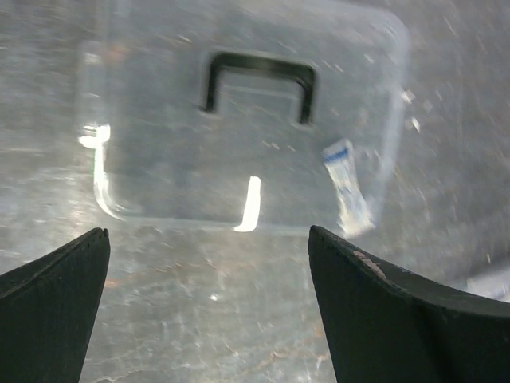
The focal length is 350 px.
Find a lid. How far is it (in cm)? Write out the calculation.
Position in the image: (242, 92)
Endpoints: (80, 106), (402, 121)
Size in pixels = sqrt((402 - 80)^2 + (121 - 106)^2) = 322 px
Actual size: about 25.2 cm
Depth = focal length * actual size / size in pixels = 350 * 25.2 / 322 = 27.4 cm
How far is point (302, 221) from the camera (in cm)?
28.5
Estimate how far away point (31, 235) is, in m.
0.249
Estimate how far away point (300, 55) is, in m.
0.258
